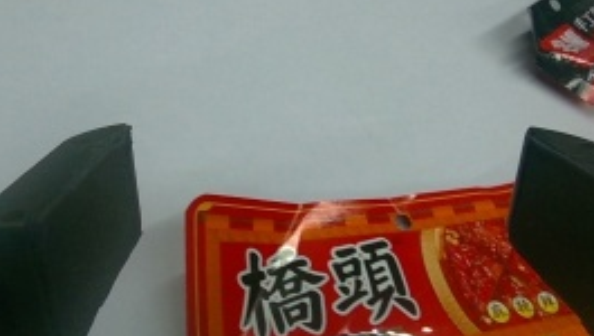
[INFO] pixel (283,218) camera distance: 18.5 cm
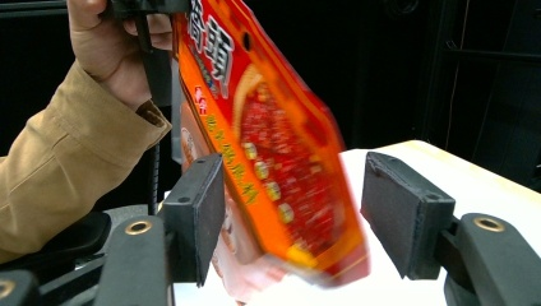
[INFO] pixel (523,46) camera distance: 106.1 cm
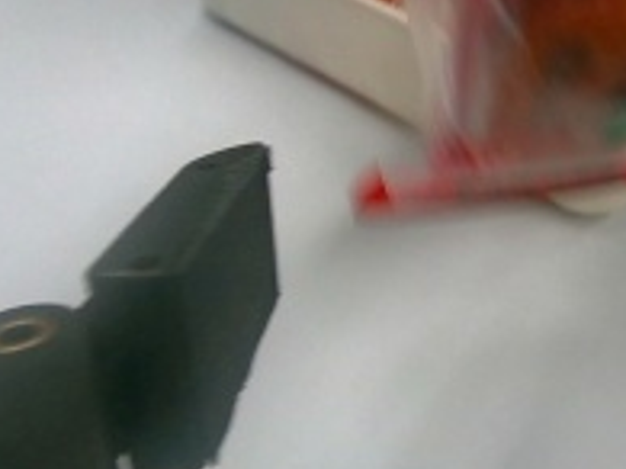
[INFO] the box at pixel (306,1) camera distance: 27.2 cm
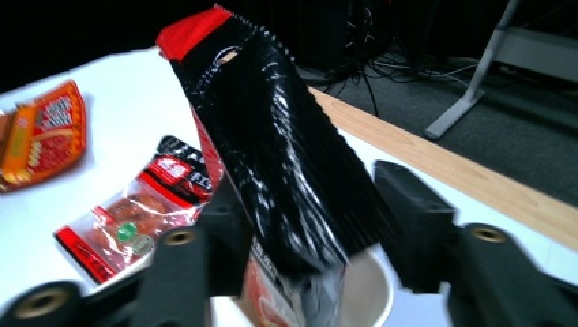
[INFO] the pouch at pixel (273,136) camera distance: 7.8 cm
